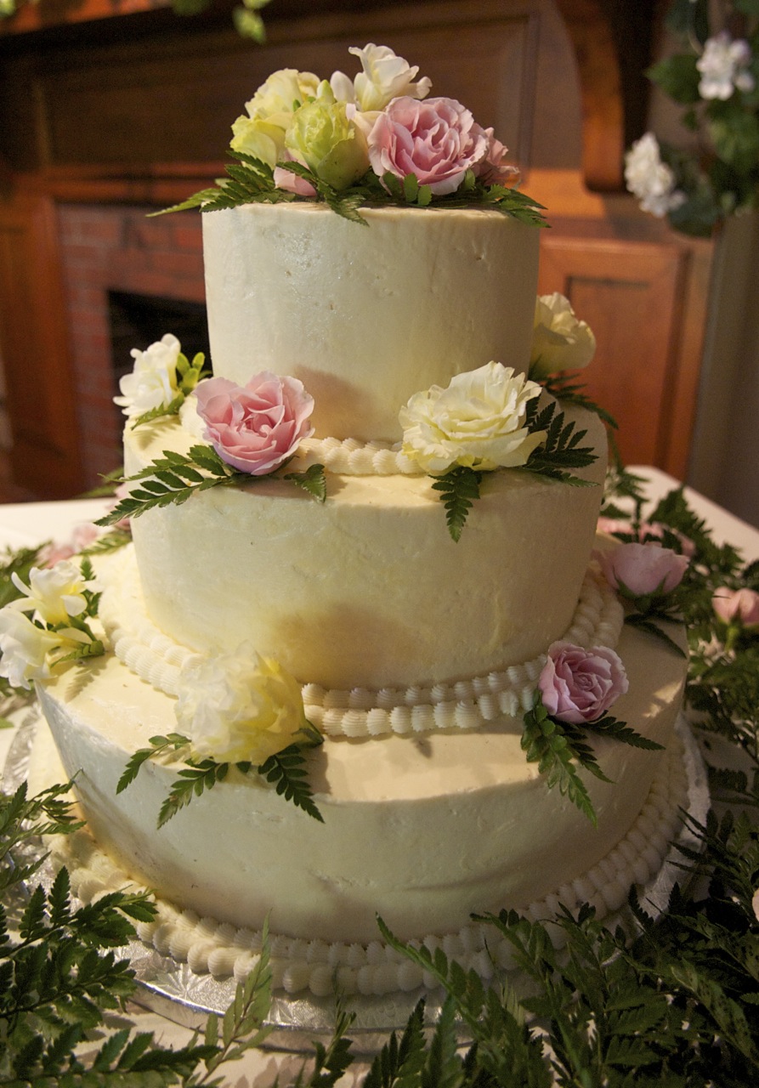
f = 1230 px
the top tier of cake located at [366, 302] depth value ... 610 mm
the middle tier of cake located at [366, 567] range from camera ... 609 mm
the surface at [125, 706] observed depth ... 652 mm
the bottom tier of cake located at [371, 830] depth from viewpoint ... 605 mm
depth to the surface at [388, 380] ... 627 mm
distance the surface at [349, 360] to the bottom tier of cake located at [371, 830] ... 235 mm
